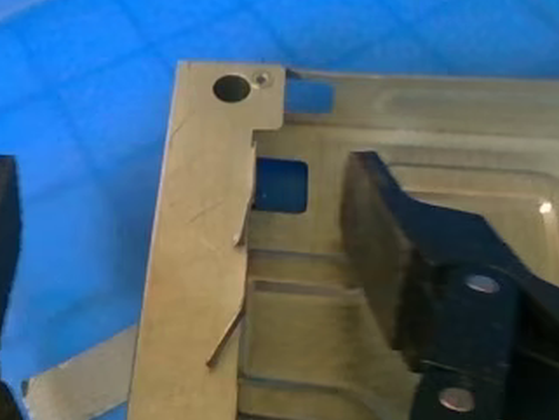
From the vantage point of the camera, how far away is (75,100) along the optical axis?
0.752 feet

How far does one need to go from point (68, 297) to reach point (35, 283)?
0.034 ft

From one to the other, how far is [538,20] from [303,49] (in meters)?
0.07

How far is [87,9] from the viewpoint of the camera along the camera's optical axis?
25.1 centimetres

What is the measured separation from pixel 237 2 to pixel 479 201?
0.10m

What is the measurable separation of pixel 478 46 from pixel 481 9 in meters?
0.02

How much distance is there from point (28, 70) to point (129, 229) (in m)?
0.07

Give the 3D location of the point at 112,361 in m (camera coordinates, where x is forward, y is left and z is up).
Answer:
(0.180, 0.040, -0.036)

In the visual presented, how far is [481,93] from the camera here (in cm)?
20.4

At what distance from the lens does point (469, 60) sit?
0.24 meters

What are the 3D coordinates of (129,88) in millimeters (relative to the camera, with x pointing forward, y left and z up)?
(233, 47, 38)

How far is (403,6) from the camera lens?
25.1 centimetres

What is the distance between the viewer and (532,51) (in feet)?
0.79

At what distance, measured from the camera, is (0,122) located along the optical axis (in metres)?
0.23

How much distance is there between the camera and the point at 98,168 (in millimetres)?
216

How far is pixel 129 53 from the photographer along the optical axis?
240 millimetres

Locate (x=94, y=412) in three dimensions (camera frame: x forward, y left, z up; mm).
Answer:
(174, 43, -47)
